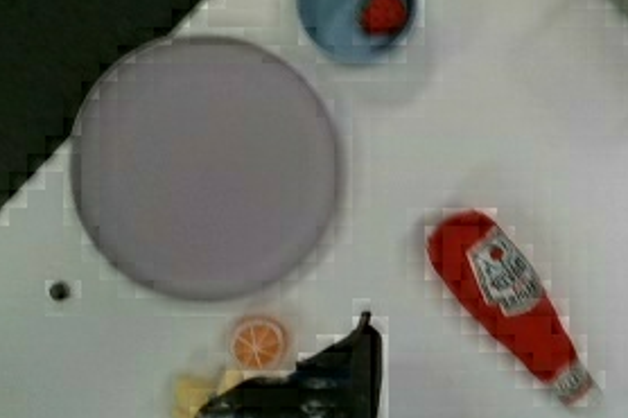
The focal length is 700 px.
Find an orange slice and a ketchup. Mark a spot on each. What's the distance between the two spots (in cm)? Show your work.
Orange slice: pixel (258, 342), depth: about 63.1 cm
Ketchup: pixel (482, 265), depth: about 61.5 cm
Difference across the image: about 21.2 cm
Depth difference = 63.1 - 61.5 = 1.6 cm
Total distance = sqrt(difference across the image^2 + depth difference^2) = sqrt(21.2^2 + 1.6^2) = 21.3 cm
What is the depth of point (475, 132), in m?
0.630
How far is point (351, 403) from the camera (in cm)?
11.5
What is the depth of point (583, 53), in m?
0.630
